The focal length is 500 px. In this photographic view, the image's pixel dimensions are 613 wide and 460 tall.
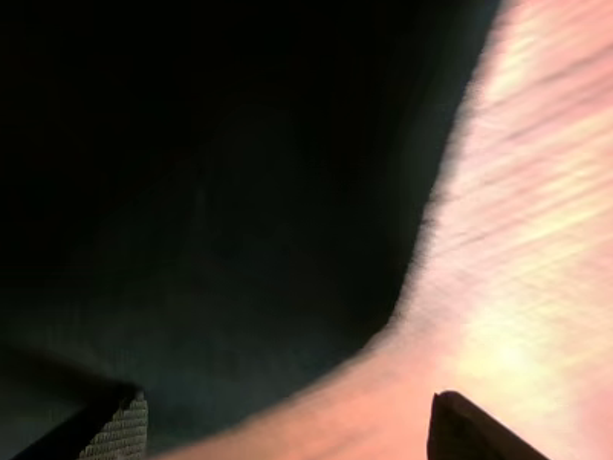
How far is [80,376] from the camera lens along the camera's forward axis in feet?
0.336

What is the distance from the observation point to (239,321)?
3.79 inches

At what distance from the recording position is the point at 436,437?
0.307 feet

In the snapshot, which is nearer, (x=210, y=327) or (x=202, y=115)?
(x=202, y=115)

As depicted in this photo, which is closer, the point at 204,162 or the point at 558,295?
the point at 204,162

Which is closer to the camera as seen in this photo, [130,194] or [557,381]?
[130,194]

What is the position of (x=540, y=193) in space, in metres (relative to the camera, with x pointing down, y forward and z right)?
(-0.006, 0.082, 0.038)

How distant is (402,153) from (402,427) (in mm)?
96

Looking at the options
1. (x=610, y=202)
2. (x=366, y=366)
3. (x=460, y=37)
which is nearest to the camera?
(x=460, y=37)

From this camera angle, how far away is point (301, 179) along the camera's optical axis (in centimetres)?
7.4

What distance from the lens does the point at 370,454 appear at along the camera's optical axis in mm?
152

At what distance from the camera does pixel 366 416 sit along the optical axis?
13.3cm

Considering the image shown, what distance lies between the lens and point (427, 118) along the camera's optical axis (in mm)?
69

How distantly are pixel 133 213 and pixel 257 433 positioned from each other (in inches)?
3.24

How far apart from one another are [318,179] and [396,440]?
0.342 feet

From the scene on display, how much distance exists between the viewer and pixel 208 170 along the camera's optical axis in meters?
0.071

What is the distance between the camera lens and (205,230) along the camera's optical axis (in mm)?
78

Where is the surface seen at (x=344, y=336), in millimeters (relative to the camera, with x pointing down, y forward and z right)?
(23, 105, 8)

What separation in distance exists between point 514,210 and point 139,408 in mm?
77

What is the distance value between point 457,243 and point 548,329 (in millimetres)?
42

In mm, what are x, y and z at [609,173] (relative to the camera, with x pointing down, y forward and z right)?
(-9, 81, 48)

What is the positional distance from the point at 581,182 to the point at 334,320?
50mm

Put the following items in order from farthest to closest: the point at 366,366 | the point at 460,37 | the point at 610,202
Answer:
the point at 366,366 > the point at 610,202 > the point at 460,37
